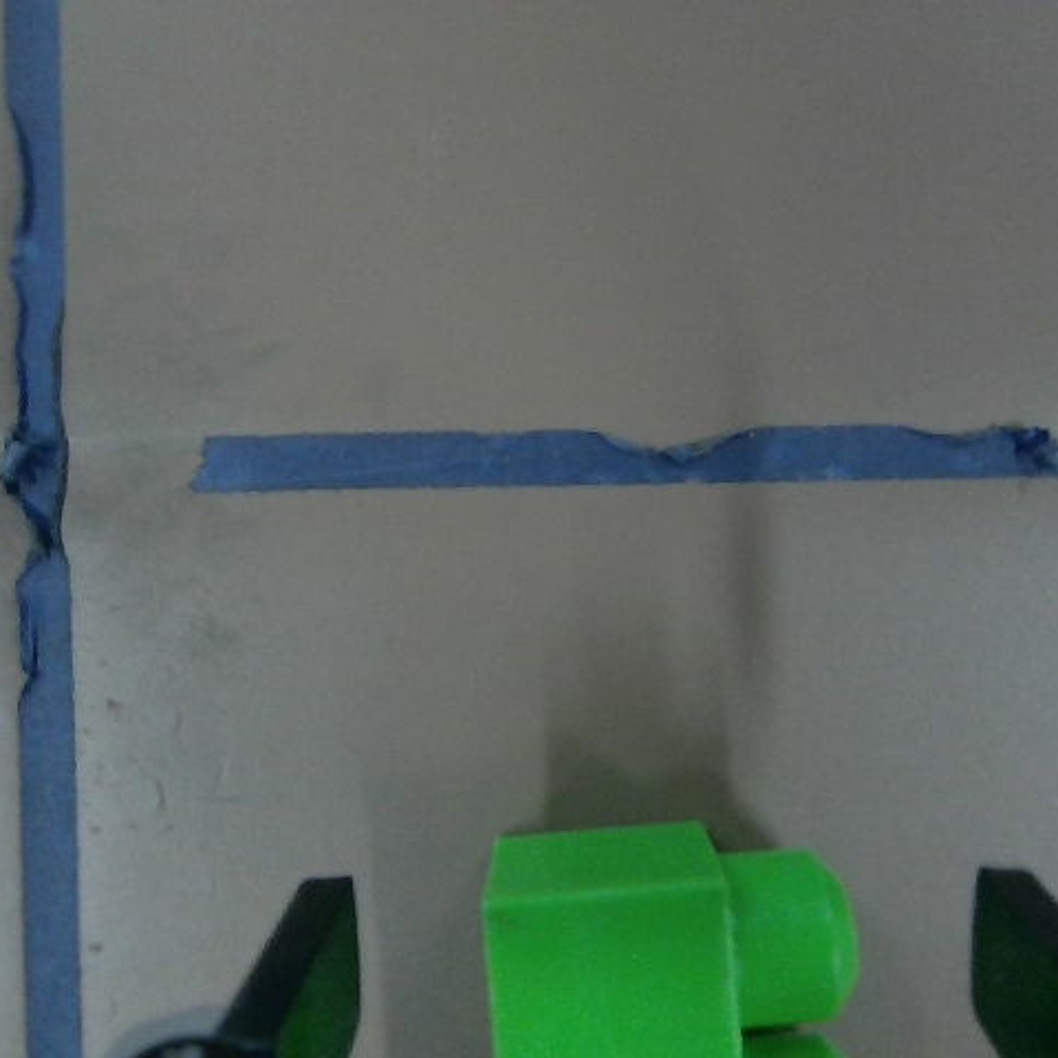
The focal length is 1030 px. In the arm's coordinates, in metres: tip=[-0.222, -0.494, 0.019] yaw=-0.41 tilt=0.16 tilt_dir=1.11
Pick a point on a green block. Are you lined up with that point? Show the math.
Green block: at (635, 942)
Where the gripper would land: (659, 898)
Offset right in the picture ≈ -0.004 m
Offset up in the picture ≈ -0.005 m
Picture right, in the arm's axes = (cos(yaw), sin(yaw)) = (cos(-0.41), sin(-0.41)) = (0.917, -0.399)
Picture up, in the arm's axes = (-sin(yaw), cos(yaw)) = (0.399, 0.917)
Move = offset right × picture right + offset up × picture up = -0.004 × (0.917, -0.399) + (-0.005) × (0.399, 0.917) = (-0.006, -0.003) m
Target = tip + move = (-0.222, -0.494) + (-0.006, -0.003) = (-0.228, -0.497) m
Length of the move = √((-0.006)² + (-0.003)²) = 0.007 m
Lined up (within 0.02 m)? 0.007 < 0.02, so yes
